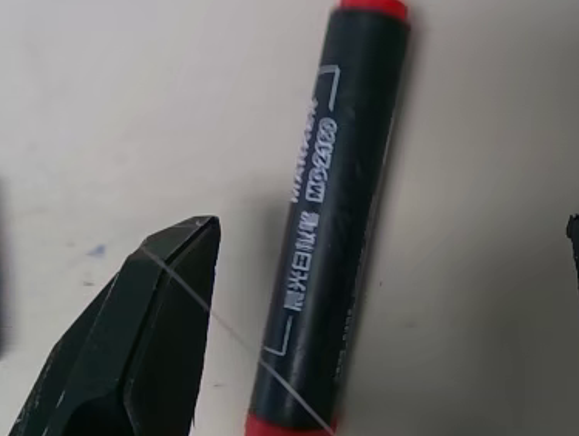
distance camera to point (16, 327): 16 cm
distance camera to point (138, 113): 15 cm
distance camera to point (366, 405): 14 cm
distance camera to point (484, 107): 14 cm
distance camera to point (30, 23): 16 cm
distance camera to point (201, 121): 15 cm
